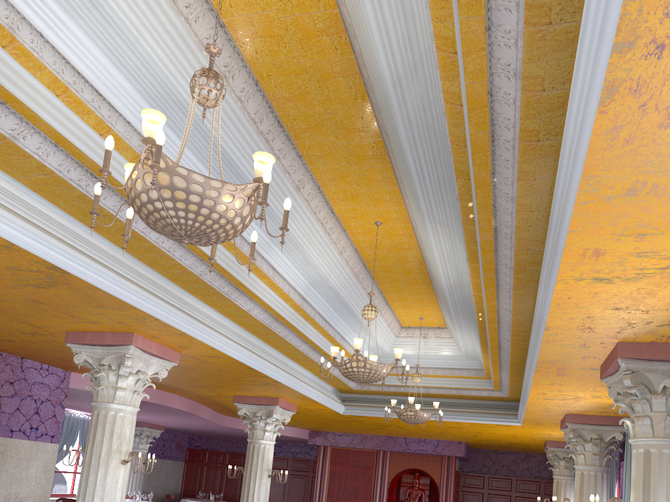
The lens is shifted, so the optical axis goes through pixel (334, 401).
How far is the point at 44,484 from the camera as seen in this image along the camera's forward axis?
1028 cm

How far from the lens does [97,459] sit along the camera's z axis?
23.4 feet

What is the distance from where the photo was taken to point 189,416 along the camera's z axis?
1418 centimetres

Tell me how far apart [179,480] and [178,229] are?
1992 centimetres

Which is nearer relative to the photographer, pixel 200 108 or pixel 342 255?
pixel 200 108

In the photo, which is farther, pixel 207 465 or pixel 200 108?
pixel 207 465

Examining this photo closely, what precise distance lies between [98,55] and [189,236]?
1928mm

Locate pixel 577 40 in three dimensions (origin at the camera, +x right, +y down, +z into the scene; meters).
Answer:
(1.13, -1.68, 2.61)

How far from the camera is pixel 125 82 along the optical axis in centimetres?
412

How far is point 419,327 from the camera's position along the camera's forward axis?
37.4 feet

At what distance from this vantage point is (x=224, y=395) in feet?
38.9

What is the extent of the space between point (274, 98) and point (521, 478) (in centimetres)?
1587

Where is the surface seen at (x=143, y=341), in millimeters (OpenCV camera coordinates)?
(-2442, -766, 7150)

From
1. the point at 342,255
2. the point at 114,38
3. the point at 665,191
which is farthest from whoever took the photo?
the point at 342,255

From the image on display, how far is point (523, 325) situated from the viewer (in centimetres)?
692

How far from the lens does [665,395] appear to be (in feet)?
17.5

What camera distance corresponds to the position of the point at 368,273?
872cm

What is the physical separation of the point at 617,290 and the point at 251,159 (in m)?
3.41

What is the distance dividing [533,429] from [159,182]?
1110 cm

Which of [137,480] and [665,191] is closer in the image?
[665,191]

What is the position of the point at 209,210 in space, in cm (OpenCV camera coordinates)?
(-64, -97, 284)

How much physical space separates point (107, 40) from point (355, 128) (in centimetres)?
227

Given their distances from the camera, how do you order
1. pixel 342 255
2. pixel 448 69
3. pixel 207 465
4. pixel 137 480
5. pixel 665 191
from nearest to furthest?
pixel 665 191, pixel 448 69, pixel 342 255, pixel 137 480, pixel 207 465
